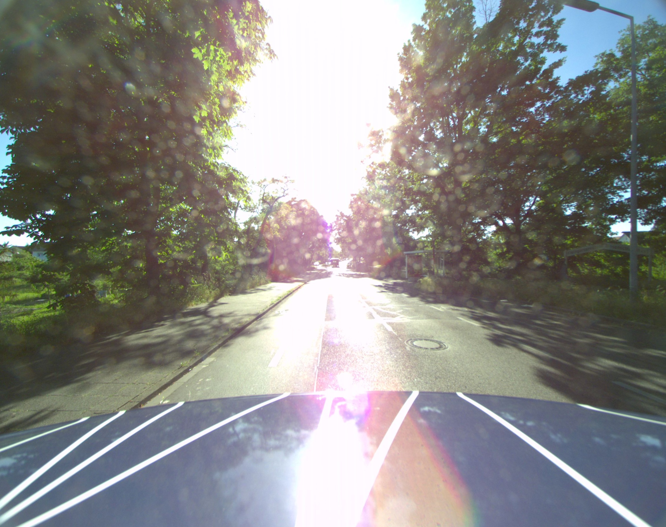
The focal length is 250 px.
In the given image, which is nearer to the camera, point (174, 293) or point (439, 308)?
point (439, 308)

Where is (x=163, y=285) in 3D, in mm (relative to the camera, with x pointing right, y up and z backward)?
(-6497, -833, -9494)

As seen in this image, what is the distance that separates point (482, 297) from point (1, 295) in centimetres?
1870

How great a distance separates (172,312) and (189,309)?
0.93 metres

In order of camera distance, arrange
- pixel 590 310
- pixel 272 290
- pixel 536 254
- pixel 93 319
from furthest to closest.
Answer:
pixel 536 254, pixel 272 290, pixel 590 310, pixel 93 319

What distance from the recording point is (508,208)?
1904 centimetres

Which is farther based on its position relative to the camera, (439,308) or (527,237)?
(527,237)

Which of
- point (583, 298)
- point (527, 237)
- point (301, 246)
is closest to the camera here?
point (583, 298)

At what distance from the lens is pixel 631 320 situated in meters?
5.94

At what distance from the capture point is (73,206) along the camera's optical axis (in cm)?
747

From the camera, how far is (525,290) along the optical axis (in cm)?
996

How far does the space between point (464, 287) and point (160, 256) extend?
44.7ft

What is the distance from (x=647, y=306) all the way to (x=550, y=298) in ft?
7.03

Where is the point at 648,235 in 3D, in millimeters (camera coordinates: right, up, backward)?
(19169, 1711, -15377)

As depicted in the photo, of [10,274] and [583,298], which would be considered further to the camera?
[10,274]

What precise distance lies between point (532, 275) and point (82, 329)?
2652 centimetres

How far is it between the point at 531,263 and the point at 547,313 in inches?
648

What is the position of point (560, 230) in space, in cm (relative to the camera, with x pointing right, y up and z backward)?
(1490, 214, -1649)

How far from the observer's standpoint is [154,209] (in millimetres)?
9002

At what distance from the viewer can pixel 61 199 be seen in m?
7.11

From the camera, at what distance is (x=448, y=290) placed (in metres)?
12.2

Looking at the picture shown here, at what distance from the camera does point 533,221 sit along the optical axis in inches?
818

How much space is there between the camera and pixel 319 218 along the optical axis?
44.2 m
